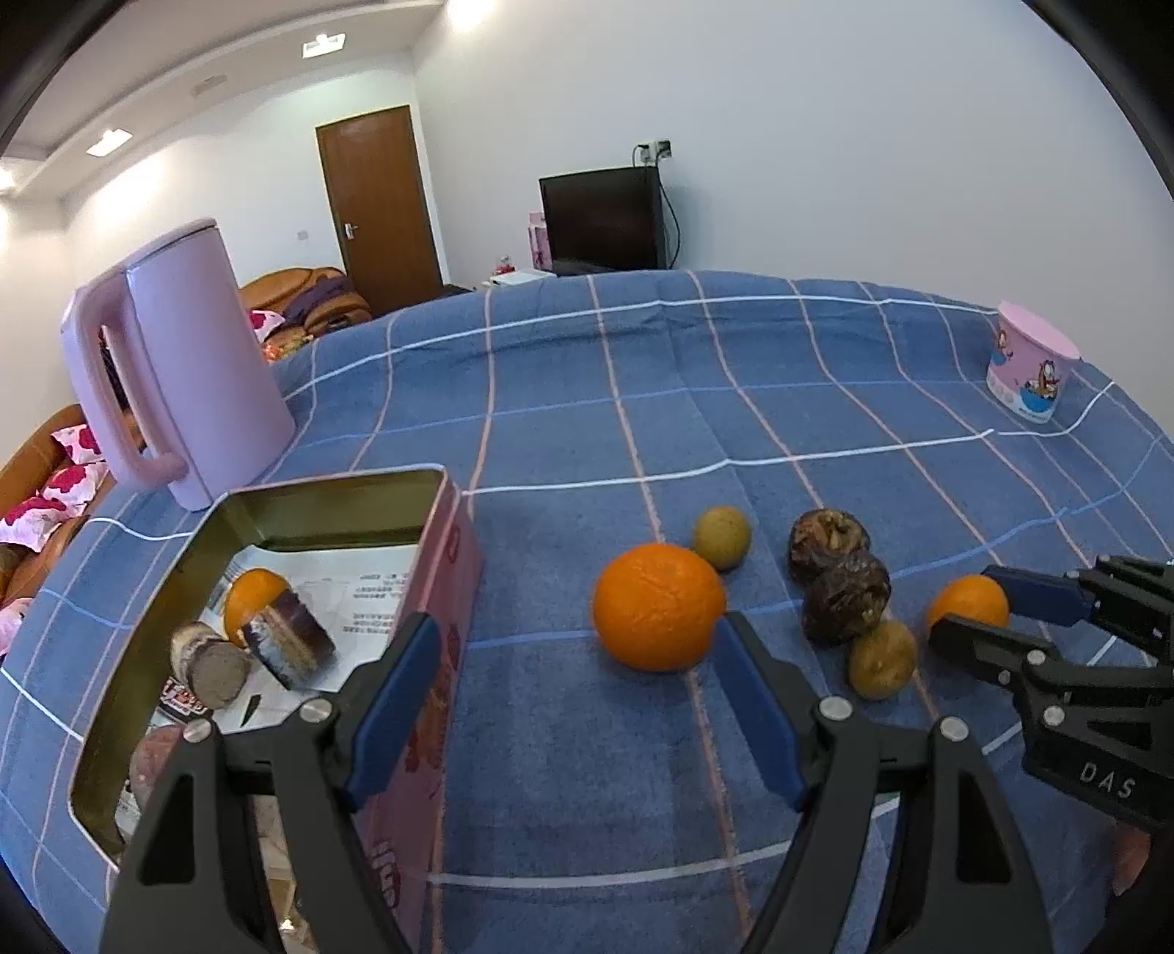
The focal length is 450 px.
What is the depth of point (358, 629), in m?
0.176
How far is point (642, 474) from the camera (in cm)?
23.8
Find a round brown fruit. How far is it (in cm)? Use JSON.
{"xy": [882, 660], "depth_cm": 11.8}
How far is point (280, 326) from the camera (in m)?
2.537
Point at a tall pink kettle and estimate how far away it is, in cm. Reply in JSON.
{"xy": [213, 419], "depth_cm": 25.4}
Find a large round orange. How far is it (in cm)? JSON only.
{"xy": [658, 604], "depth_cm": 13.8}
